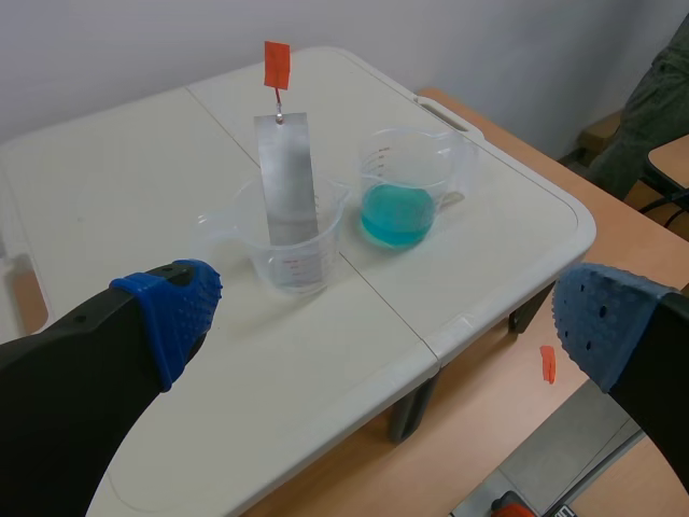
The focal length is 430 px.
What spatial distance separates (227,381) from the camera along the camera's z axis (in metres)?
0.34

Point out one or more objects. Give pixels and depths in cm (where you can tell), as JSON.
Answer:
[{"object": "clear beaker", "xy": [291, 260]}, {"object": "metal plate", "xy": [289, 194], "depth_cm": 37.2}, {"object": "blue solution", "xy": [397, 213], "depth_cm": 40.7}]

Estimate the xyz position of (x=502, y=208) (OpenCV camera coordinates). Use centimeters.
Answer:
(17.4, -6.6, 47.6)

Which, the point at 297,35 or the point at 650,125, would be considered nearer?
the point at 297,35

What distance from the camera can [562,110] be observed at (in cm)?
165.6

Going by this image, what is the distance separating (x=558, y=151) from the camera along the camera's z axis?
1910mm

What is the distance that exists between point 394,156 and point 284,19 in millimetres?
460

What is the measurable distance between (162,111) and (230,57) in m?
0.21

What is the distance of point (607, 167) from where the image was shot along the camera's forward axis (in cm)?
135.1

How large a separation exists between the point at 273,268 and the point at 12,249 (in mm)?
275

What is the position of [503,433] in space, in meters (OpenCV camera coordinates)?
(0.201, 0.215, 0.543)

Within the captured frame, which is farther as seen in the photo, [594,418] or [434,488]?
[594,418]

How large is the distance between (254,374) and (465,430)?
32.9cm

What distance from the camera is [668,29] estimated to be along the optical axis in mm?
1805

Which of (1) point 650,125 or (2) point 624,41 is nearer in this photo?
(1) point 650,125

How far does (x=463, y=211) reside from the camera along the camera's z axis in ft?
1.55

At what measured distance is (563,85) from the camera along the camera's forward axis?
1.53 metres

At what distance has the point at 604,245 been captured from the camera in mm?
752
